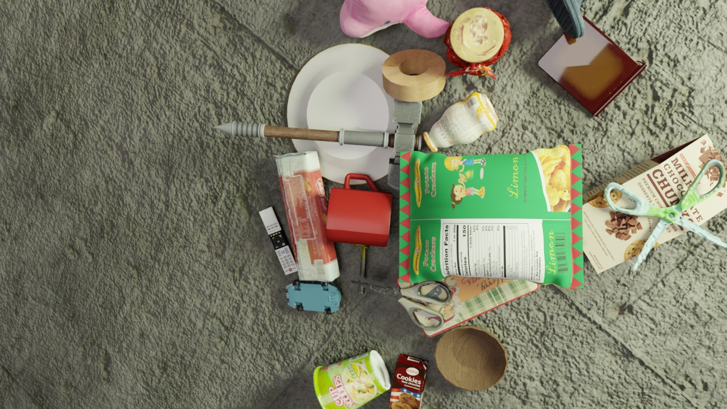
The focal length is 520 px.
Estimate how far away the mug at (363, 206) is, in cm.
83.6
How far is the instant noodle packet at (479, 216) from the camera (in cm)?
74.0
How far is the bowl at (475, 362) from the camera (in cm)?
85.3
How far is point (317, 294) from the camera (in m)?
0.914
